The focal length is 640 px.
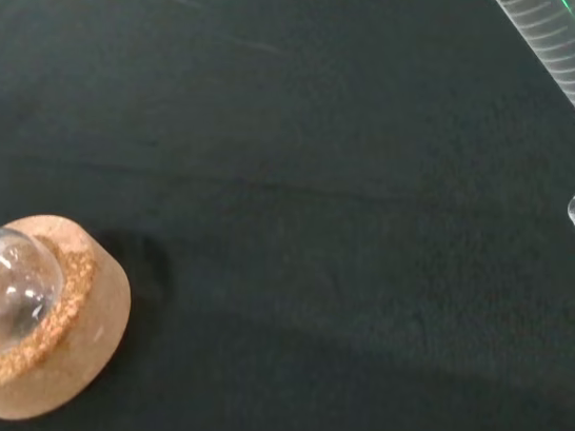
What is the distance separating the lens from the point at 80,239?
0.841 ft

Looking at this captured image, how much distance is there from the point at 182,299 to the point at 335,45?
154mm

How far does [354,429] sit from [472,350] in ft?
0.15

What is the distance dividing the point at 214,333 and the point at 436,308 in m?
0.09

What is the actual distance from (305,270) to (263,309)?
23mm

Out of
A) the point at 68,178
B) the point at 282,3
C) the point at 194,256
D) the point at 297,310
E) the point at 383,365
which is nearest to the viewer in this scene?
the point at 383,365

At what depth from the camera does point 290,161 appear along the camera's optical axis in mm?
292

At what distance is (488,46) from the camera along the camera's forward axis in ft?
0.97

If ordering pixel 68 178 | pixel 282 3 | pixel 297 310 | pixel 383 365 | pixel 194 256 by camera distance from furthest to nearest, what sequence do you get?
pixel 282 3 → pixel 68 178 → pixel 194 256 → pixel 297 310 → pixel 383 365

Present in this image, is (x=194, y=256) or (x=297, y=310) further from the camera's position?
(x=194, y=256)

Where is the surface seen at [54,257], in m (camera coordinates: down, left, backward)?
(0.016, 0.091, -0.251)

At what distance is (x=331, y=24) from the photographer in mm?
342

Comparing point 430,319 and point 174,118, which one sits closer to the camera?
point 430,319

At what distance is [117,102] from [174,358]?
6.80 inches

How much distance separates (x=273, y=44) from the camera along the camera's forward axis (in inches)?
13.73

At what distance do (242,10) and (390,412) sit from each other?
0.26m

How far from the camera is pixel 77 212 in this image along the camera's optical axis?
319 millimetres

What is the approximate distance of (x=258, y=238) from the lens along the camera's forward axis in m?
0.27

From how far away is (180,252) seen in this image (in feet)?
0.92

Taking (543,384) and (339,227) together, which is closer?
(543,384)

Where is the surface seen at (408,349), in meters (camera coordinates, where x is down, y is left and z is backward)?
(0.046, -0.041, -0.221)

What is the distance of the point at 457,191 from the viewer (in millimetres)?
253

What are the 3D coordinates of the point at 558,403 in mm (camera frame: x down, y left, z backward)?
(56, -81, -196)
